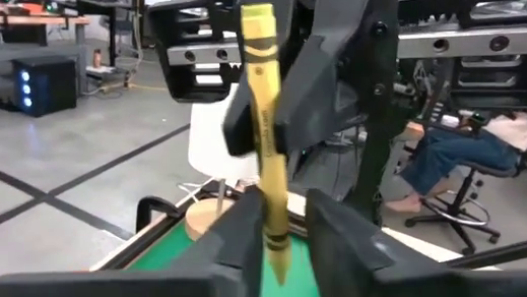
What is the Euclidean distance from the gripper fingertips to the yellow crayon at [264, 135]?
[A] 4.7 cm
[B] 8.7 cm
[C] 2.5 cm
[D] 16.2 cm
[C]
